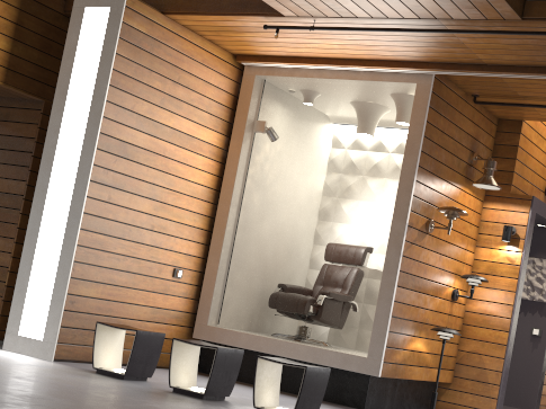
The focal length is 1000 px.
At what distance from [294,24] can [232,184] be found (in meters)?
1.95

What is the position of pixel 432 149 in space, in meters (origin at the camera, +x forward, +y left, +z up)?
(8.90, -1.44, 0.49)

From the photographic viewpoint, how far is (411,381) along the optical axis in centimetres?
948

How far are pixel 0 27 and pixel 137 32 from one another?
1247mm

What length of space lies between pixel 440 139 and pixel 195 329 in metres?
2.94

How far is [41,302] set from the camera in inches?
326

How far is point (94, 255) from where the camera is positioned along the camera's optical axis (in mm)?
8376

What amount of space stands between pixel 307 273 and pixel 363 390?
96.0 inches

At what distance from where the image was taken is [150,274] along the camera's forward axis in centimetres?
901

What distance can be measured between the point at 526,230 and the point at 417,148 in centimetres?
185

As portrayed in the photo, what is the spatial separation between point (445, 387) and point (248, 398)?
9.26ft

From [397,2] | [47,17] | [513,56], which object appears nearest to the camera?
[397,2]

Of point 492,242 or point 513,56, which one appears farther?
point 492,242

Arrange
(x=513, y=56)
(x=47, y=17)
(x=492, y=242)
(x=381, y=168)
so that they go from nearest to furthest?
(x=513, y=56)
(x=47, y=17)
(x=492, y=242)
(x=381, y=168)

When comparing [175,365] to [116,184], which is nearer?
[175,365]

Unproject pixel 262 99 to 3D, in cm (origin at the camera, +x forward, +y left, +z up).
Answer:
(989, 9, 103)

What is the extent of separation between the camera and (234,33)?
29.3ft

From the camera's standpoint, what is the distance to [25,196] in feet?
30.4

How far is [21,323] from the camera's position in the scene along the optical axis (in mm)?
8334

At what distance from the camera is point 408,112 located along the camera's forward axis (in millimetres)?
9336

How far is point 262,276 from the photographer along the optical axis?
1021 cm

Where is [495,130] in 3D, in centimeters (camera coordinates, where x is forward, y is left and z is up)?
(1016, -229, 76)

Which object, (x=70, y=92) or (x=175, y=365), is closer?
(x=175, y=365)
